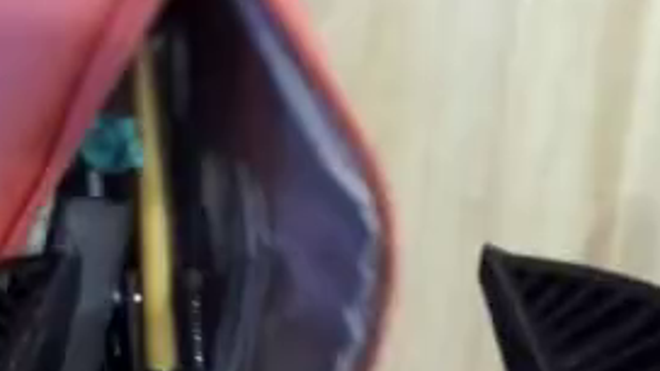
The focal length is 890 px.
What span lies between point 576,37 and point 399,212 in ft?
0.405

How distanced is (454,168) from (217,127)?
16.0 centimetres

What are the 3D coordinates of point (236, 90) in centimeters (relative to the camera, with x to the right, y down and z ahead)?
(-2.5, -2.5, 23.0)

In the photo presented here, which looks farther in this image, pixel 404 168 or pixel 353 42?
pixel 404 168

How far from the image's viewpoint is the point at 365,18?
13.29 inches

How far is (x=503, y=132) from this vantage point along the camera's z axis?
395 mm

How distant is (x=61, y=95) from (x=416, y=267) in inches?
8.47

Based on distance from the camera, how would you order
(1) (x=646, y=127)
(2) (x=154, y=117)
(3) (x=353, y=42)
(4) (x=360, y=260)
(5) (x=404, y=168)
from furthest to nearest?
(1) (x=646, y=127) → (5) (x=404, y=168) → (3) (x=353, y=42) → (2) (x=154, y=117) → (4) (x=360, y=260)

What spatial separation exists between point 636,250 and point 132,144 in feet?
1.030

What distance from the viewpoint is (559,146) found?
1.378 ft

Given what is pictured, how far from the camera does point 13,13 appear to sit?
0.621ft

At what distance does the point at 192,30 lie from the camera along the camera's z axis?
0.776ft

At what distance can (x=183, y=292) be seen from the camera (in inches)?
10.46

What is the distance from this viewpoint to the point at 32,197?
20.2 centimetres

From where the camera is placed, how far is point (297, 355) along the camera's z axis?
0.240m

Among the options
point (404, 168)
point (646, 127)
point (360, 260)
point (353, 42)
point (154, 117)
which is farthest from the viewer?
point (646, 127)

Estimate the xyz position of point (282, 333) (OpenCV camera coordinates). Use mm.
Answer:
(-13, 41, 245)

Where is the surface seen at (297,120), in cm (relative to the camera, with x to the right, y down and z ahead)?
(-0.8, -1.6, 21.1)

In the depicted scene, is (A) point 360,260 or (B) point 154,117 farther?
(B) point 154,117

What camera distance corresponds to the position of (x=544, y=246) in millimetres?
427

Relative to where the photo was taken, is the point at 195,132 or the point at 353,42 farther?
the point at 353,42

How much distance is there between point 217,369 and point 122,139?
0.076 meters

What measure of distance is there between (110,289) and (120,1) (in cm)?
10.4
